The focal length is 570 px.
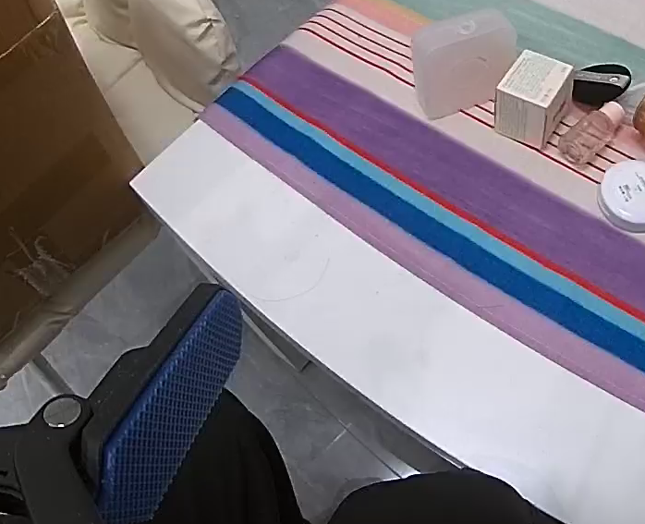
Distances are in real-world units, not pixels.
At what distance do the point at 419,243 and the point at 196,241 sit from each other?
0.17 m

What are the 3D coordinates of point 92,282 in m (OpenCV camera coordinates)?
(-0.233, 0.031, 0.544)

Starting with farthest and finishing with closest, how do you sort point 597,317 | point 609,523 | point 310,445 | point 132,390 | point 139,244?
point 310,445, point 139,244, point 597,317, point 609,523, point 132,390

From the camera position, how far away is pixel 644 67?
426 millimetres

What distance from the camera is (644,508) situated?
284 millimetres

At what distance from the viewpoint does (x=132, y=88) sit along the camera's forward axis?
0.61m

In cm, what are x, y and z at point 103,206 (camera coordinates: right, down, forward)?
(-19.8, -3.9, 48.4)

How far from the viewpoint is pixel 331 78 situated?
0.49 metres

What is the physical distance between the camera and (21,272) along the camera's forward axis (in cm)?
45.7

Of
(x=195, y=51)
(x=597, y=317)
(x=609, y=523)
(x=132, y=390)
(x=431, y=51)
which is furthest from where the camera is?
(x=195, y=51)

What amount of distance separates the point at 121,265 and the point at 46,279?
0.300 feet

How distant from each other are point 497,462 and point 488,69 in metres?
0.29

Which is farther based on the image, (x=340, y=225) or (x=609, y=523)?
(x=340, y=225)

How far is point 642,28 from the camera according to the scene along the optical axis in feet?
1.47

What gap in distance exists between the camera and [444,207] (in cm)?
40.9

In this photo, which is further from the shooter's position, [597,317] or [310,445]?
[310,445]

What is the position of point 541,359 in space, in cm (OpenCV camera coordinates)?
(13.6, 6.7, 34.4)

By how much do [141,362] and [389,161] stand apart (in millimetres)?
367

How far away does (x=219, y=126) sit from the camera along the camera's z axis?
493 mm

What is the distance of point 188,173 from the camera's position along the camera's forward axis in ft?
1.56

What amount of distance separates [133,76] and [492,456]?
547mm

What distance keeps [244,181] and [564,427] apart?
0.30 metres

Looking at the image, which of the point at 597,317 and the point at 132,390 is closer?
the point at 132,390
